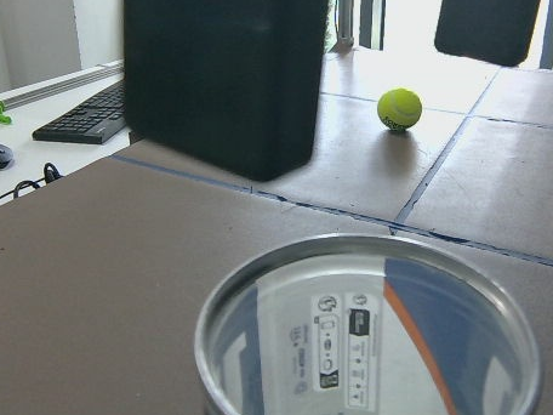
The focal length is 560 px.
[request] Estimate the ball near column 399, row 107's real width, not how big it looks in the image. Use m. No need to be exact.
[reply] A gripper closing on the ball near column 399, row 107 needs an opening of about 0.06 m.
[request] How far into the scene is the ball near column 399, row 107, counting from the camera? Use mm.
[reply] Seen from the camera, the ball near column 399, row 107 lies at a depth of 834 mm.
